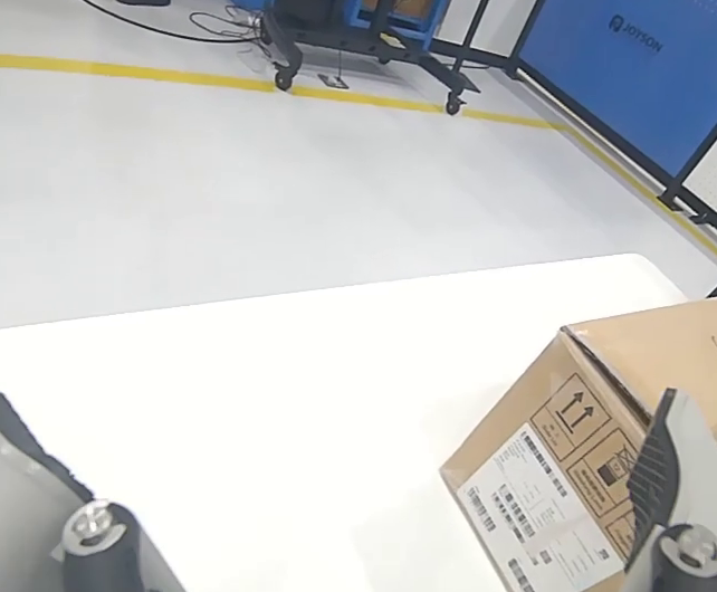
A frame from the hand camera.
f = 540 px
- Tell me if the spot at [213, 30] is farther away than the spot at [117, 41].
a: No b: Yes
- b
- What's the camera's distance to the spot at [703, 173]?
a: 1.8 m b: 3.0 m
- b
- How far is the spot at [334, 178] from me, looking through this camera?
a: 2.0 m b: 6.8 m c: 12.6 m d: 3.7 m
- a
